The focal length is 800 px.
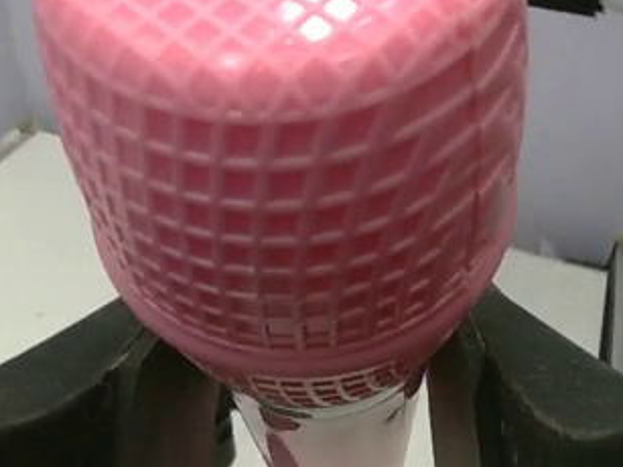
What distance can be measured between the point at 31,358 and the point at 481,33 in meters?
0.062

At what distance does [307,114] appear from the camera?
0.058 m

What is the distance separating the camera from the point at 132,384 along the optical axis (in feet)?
0.284

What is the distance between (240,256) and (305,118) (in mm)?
16

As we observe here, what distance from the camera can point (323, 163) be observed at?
61 millimetres

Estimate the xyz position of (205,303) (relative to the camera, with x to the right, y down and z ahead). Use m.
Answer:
(-0.010, 0.006, 0.077)

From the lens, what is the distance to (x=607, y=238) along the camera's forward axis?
34.23 inches

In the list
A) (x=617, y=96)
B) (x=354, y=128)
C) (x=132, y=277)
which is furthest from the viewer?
(x=617, y=96)

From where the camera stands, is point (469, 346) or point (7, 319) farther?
point (7, 319)

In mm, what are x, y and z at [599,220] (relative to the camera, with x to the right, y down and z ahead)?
(317, -15, 858)

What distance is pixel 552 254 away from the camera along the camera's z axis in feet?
2.960

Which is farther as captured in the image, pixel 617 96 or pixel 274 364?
pixel 617 96

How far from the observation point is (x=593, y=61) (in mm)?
748

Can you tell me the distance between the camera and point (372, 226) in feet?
0.223

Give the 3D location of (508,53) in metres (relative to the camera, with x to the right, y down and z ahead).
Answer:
(0.017, -0.015, 0.065)

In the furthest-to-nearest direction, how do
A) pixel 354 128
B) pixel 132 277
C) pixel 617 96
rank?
pixel 617 96, pixel 132 277, pixel 354 128

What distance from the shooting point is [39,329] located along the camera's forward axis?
2.505ft

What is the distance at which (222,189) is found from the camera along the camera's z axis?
0.208 ft

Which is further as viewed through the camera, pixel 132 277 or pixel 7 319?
pixel 7 319

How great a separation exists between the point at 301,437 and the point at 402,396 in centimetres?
1.6

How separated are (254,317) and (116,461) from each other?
0.021 meters

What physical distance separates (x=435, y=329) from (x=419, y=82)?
36 mm

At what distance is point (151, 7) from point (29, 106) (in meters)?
1.046
